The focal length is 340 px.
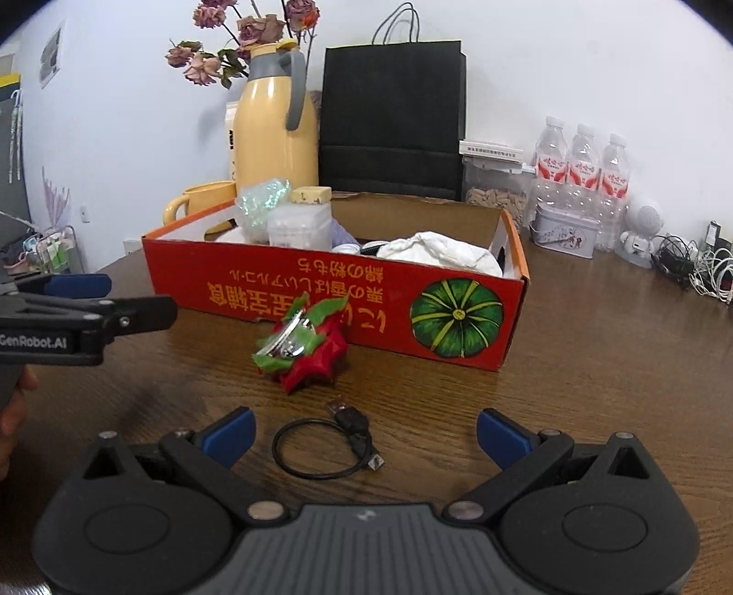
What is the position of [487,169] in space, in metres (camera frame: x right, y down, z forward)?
(0.183, -0.247, 0.458)

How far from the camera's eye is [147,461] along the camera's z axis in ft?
0.237

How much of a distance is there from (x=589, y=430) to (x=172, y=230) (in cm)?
40.2

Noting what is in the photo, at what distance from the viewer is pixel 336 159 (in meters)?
0.566

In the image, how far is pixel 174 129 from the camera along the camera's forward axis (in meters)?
0.763

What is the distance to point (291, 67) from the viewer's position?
399mm

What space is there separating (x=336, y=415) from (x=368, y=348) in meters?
0.076

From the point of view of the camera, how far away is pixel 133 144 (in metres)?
0.835

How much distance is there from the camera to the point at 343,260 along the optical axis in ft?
0.700

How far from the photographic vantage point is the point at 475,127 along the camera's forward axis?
54.6cm

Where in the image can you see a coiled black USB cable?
(321, 446)

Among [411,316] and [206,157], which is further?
[206,157]

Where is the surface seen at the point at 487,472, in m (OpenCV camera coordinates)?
(0.062, 0.074, 0.158)

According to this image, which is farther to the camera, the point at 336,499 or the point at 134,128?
the point at 134,128

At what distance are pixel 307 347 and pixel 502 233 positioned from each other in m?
0.253

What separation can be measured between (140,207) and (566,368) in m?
1.298

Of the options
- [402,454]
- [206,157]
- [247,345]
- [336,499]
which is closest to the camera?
[336,499]

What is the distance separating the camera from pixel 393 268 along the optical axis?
0.676 ft
